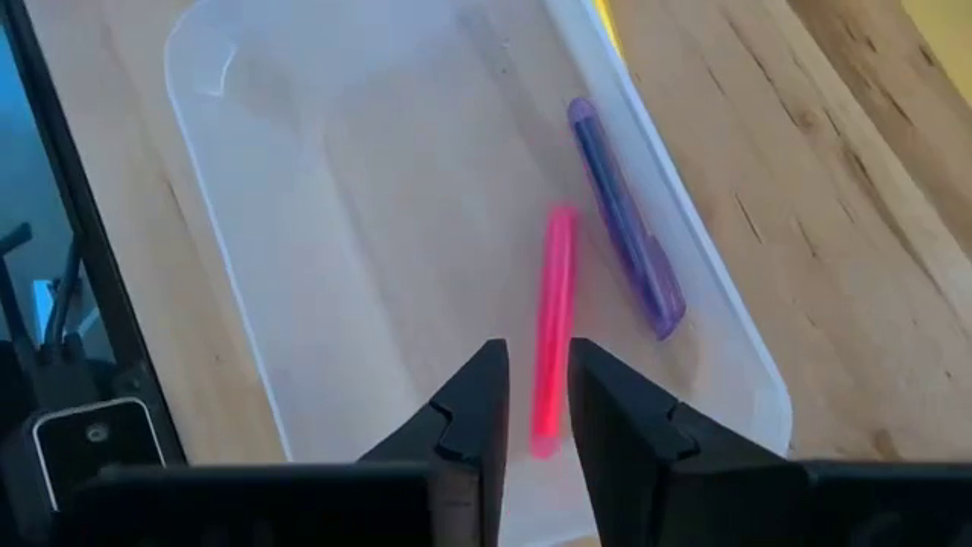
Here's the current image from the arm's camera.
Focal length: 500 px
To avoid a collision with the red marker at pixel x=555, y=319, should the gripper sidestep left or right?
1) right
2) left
2
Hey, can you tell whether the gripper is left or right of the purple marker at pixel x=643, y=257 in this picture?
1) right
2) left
2
